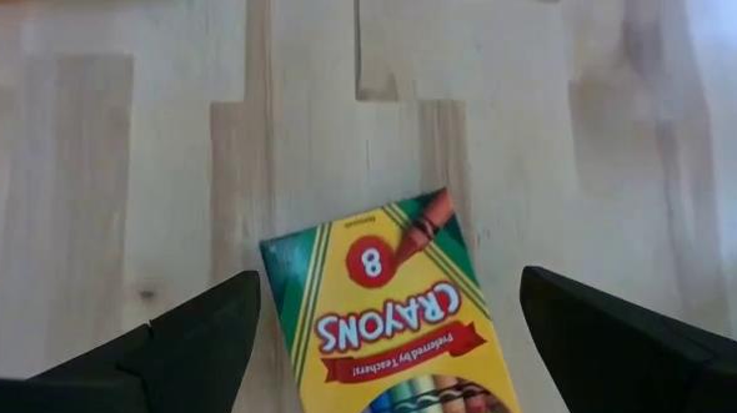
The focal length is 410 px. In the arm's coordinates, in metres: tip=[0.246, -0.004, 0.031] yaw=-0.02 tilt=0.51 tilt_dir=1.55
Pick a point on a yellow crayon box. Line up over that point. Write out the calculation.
Yellow crayon box: pixel (389, 331)
Going straight down, the gripper lands at: (391, 289)
Offset right in the image ≈ -0.001 m
Offset up in the image ≈ -0.014 m
Image right, in the arm's axes = (cos(yaw), sin(yaw)) = (cos(-0.02), sin(-0.02)) = (1.000, -0.020)
Image up, in the arm's axes = (-sin(yaw), cos(yaw)) = (0.020, 1.000)
Move = offset right · image right + offset up · image up = -0.001 · (1.000, -0.020) + (-0.014) · (0.020, 1.000) = (-0.001, -0.014) m
Goal = tip + move = (0.246, -0.004) + (-0.001, -0.014) = (0.245, -0.018) m
Length of the move = √((-0.001)² + (-0.014)²) = 0.014 m
Lined up before moving (within 0.02 m)? 0.014 < 0.02, so yes
